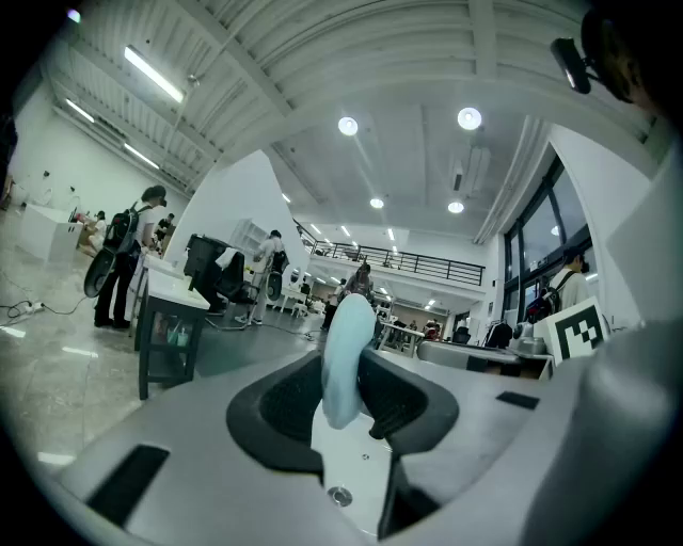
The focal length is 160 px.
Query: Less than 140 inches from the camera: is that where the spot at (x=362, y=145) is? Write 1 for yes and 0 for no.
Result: 0
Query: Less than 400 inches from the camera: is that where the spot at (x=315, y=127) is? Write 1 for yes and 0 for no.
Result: 1
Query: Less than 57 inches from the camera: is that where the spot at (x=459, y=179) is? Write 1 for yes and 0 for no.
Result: 0
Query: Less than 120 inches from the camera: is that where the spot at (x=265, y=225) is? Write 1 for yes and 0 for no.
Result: 0
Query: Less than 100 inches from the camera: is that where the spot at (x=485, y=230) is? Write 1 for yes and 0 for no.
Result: 0
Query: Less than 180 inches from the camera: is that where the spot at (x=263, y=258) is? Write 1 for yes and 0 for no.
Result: 1
